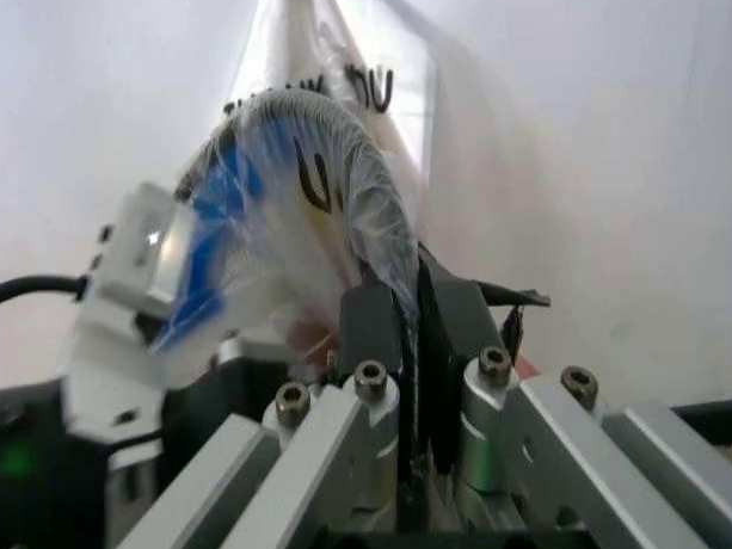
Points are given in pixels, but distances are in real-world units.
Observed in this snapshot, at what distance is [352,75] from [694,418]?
1.823ft

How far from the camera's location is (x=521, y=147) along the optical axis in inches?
17.16

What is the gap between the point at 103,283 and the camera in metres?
0.141

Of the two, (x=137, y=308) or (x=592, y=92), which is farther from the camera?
(x=592, y=92)

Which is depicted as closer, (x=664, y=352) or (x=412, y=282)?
(x=412, y=282)

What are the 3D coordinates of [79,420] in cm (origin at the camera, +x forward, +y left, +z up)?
(11.6, 8.8, -3.4)

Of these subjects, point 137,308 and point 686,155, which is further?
point 686,155

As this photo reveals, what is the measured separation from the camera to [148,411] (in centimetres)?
12.8

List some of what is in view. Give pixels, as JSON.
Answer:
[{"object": "bag", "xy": [326, 211]}]

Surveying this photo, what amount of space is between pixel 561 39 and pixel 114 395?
0.450 metres

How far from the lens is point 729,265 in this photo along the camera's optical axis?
1.509 ft

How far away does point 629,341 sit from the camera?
0.500 meters

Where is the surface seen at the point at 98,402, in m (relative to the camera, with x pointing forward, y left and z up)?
(0.122, 0.086, -0.031)

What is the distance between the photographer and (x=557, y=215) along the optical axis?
457mm

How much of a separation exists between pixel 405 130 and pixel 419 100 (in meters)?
0.023

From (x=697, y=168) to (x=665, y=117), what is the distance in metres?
0.061

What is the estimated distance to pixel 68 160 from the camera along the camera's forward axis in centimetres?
47.9

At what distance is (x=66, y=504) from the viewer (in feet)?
0.376
